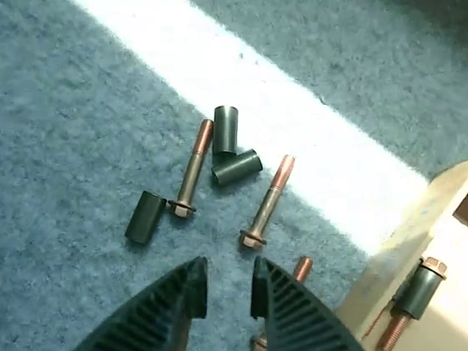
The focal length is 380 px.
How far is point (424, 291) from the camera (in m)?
0.259
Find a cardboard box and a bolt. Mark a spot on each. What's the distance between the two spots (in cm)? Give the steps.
Cardboard box: pixel (394, 240), depth ≈ 26.9 cm
Bolt: pixel (269, 201), depth ≈ 26.9 cm
Offset across the image ≈ 9.3 cm
Depth offset = 26.9 - 26.9 = 0.0 cm
Distance = sqrt(offset across the image^2 + depth offset^2) = sqrt(9.3^2 + 0.0^2) = 9.3 cm
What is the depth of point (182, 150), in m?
0.278
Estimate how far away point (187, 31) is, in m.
0.291
